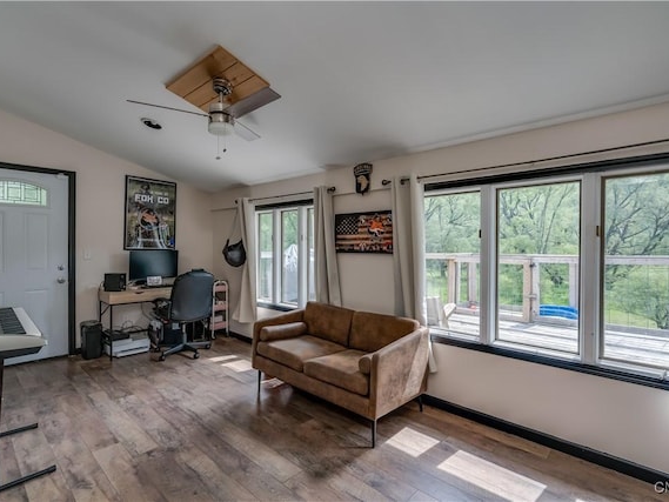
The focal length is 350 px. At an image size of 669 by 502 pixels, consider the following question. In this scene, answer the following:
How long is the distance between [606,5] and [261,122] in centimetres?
235

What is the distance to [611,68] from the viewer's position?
188 cm

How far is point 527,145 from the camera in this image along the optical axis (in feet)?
8.25

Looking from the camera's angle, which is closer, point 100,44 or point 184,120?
point 100,44

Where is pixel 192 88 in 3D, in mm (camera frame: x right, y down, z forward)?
(-1068, -1214, 2591)

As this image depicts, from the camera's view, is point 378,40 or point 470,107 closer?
point 378,40

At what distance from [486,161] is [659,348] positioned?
1610mm

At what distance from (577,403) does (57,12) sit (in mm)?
4116

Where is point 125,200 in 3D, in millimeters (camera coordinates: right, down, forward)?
(-2803, -676, 4607)

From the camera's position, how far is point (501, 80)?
2.09 meters

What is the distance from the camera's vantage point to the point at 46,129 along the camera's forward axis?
4005 mm

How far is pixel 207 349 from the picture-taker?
450 centimetres

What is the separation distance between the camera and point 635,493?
6.51 ft

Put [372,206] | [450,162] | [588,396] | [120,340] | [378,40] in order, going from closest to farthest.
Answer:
[378,40] < [588,396] < [450,162] < [372,206] < [120,340]

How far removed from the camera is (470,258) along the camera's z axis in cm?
293

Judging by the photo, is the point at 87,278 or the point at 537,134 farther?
the point at 87,278

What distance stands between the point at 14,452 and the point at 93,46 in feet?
9.02

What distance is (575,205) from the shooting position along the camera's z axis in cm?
246

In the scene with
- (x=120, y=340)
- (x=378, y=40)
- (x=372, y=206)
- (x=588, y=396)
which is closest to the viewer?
(x=378, y=40)

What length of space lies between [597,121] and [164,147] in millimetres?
3980

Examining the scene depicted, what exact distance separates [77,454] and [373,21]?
3.12 m

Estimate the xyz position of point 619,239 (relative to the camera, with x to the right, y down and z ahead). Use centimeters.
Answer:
(182, -8, 229)

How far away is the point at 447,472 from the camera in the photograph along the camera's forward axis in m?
2.14
